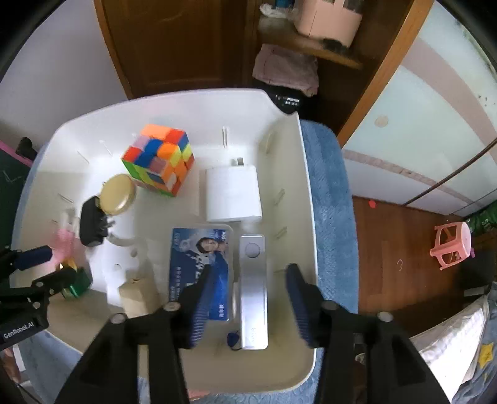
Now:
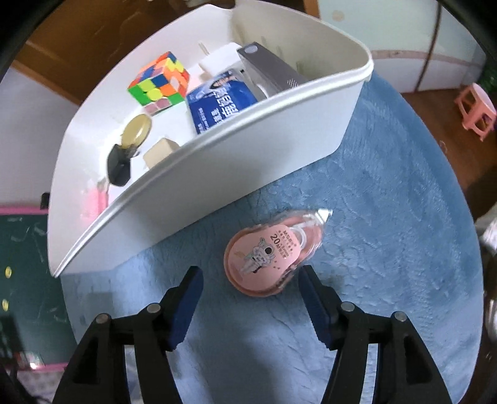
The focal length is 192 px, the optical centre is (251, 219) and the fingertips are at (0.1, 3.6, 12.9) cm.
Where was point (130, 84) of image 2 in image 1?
[126, 153]
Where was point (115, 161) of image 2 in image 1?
[89, 229]
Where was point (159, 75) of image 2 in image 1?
[158, 172]
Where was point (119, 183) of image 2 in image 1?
[88, 247]
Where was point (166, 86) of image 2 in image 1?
[160, 184]
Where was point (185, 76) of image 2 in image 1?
[188, 164]
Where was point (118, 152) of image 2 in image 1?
[94, 213]
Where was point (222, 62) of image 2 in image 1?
[226, 200]
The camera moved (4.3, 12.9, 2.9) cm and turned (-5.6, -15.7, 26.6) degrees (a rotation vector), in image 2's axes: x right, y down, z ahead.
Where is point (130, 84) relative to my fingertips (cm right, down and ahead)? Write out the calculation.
In image 1: (126, 153)
Lens distortion: too large to triangulate
Depth ~ 15.0 cm
Right of the camera ~ -14.3 cm
Down from the camera ~ -16.0 cm
From the fingertips = (right, down, depth) - fingertips = (-14.3, -16.0, 15.0) - (0.1, 3.6, 12.9) = (-14.4, -19.6, 2.1) cm
Between the fingers? no
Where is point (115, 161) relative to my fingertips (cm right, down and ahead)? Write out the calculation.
In image 1: (89, 229)
Lens distortion: too large to triangulate
Depth ~ 17.7 cm
Right of the camera ~ -16.1 cm
Down from the camera ~ -6.9 cm
From the fingertips = (right, down, depth) - fingertips = (-16.1, -6.9, 17.7) - (0.1, 3.6, 12.9) = (-16.2, -10.5, 4.8) cm
Between the fingers? no
